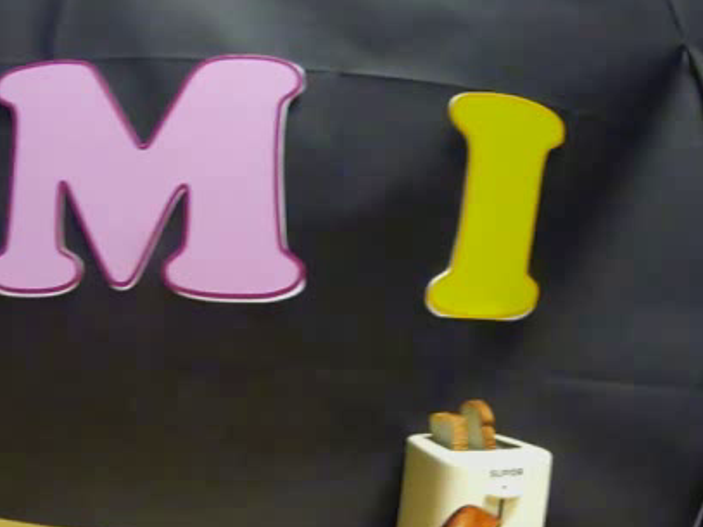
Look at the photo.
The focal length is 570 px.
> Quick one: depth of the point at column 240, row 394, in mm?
588 mm
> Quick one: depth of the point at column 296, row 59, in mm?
600 mm
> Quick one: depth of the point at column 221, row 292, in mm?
572 mm
